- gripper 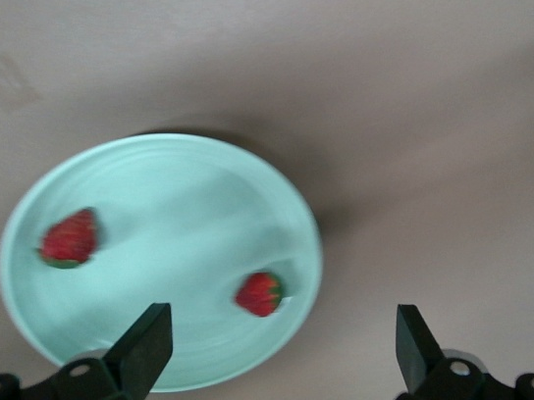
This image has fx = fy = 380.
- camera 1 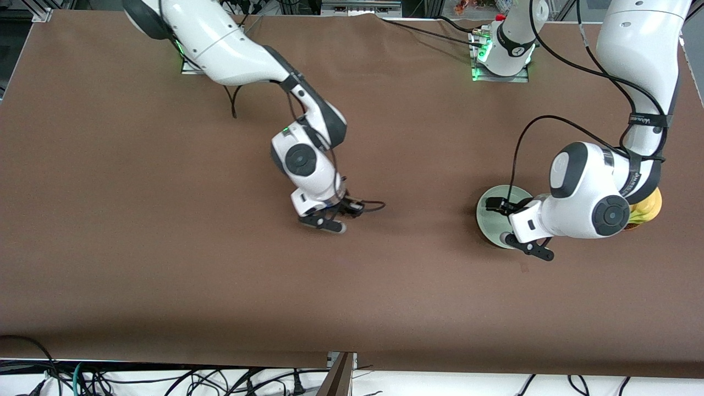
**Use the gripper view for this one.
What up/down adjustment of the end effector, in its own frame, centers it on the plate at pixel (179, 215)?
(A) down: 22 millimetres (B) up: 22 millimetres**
B

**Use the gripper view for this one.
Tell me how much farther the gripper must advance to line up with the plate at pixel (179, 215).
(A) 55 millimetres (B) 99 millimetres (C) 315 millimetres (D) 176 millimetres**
B

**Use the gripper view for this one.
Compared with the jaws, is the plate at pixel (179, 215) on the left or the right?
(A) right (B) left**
B

